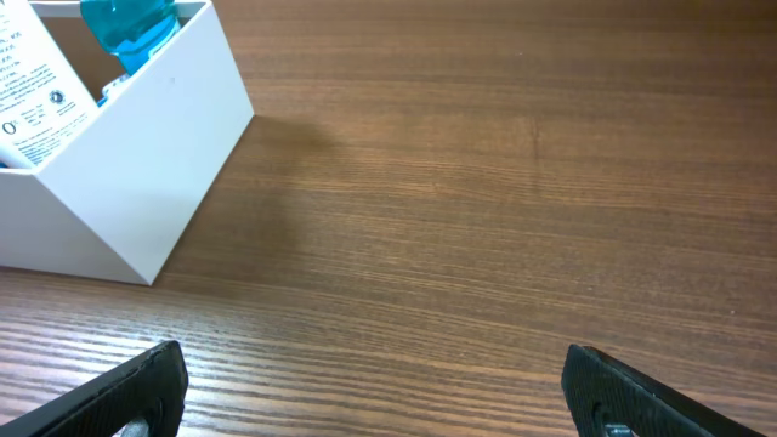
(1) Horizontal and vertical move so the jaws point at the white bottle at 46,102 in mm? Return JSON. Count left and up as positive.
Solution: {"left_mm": 174, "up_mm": 42}
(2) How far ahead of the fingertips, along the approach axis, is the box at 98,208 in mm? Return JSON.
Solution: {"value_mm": 121}
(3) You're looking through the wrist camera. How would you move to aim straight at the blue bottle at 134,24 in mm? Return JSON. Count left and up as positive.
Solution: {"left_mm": 157, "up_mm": 79}
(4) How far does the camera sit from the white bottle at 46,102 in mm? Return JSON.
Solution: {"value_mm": 200}
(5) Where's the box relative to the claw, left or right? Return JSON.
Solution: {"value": "left"}
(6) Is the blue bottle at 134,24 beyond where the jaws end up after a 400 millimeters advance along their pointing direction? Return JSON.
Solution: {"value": false}
